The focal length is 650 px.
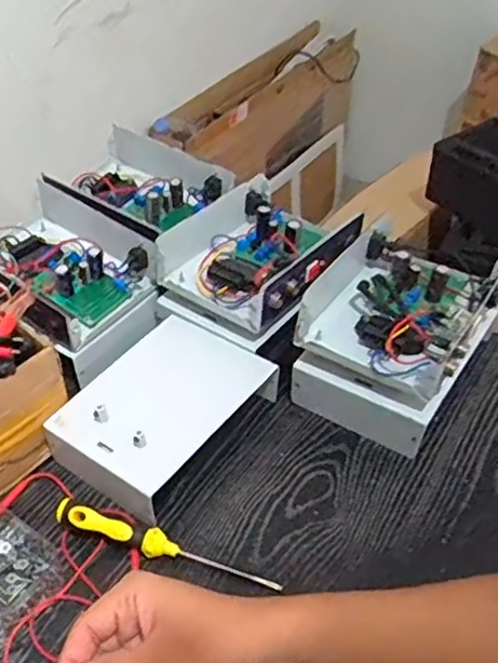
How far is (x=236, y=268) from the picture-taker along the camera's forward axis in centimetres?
75.2

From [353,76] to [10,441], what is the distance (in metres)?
1.941

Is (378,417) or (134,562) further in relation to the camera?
(378,417)

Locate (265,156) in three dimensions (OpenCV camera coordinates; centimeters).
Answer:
(3.5, -48.6, 194.2)

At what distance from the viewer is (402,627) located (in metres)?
0.410

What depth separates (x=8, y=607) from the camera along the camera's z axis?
53.0 centimetres

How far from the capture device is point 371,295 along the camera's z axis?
714mm

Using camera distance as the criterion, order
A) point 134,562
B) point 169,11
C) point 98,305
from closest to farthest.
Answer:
point 134,562 → point 98,305 → point 169,11

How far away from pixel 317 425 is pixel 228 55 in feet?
4.526

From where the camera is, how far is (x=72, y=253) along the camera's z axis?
75.8 cm

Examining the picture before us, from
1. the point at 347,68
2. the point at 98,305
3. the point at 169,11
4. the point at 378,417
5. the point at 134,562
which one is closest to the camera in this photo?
the point at 134,562

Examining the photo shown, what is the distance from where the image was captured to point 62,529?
0.585m

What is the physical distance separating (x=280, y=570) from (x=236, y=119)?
146.2 centimetres

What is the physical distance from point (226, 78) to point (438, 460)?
1.383 m

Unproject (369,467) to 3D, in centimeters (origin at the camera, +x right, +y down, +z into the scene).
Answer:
(12.0, 14.0, 66.6)

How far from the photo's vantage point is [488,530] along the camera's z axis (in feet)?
2.067

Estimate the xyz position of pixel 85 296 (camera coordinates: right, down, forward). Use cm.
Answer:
(-18.9, -3.9, 74.2)

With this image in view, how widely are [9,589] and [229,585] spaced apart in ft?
0.658

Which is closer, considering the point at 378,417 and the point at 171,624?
the point at 171,624

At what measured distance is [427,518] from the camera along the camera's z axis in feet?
2.064

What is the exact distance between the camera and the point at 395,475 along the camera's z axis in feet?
2.164

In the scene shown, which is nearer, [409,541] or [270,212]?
[409,541]

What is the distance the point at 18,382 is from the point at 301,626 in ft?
1.087
